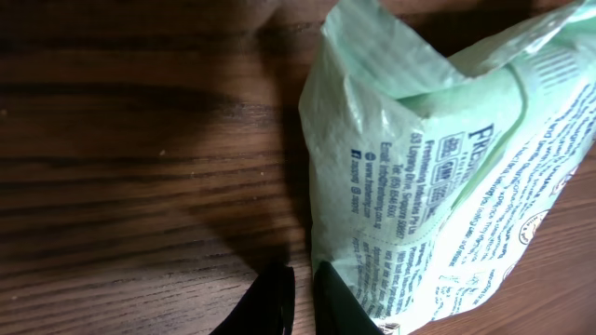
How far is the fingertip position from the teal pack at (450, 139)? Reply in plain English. Measured from the fingertips, the teal pack at (450, 139) is 6.0 cm away.
